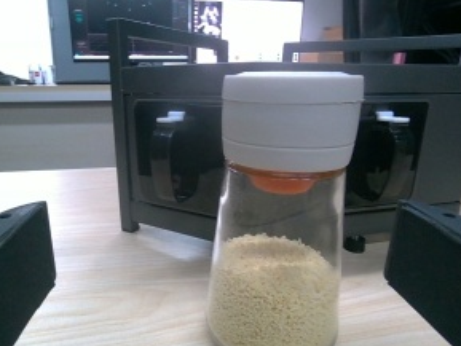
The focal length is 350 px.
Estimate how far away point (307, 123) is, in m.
0.13
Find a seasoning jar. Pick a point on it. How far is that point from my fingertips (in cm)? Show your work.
Where the fingertips would meet: at (214, 213), depth ≈ 11.4 cm
Seasoning jar: at (289, 109), depth ≈ 13.1 cm
Ahead = object depth - fingertip depth = 13.1 - 11.4 = 1.7 cm
Right of the fingertips ≈ 3.0 cm
Down from the fingertips ≈ -3.8 cm
Total distance = √(ahead² + right² + down²) = √(1.7² + 3.0² + (-3.8)²) = 5.1 cm
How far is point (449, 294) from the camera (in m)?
0.07
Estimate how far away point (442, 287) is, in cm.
7.7
